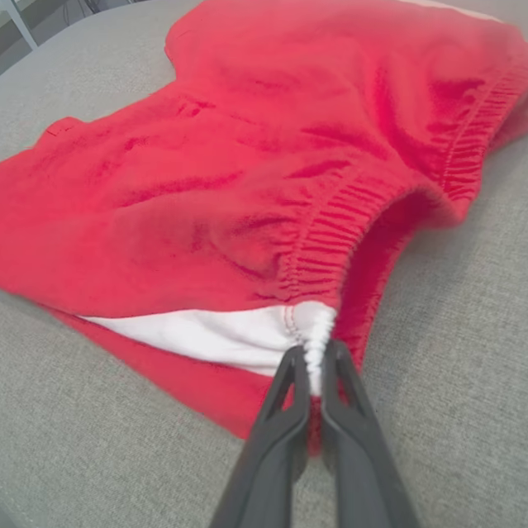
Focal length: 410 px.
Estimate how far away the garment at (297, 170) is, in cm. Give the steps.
True size ≈ 25.2 cm
Endpoints: (75, 328), (504, 24)
Apparent size = √((504 - 75)² + (328 - 24)²) = 526 px
Depth = focal length · true size / apparent size = 410 · 25.2 / 526 = 19.6 cm
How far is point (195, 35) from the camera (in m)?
0.291
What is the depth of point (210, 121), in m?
0.230
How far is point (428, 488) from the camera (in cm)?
12.6
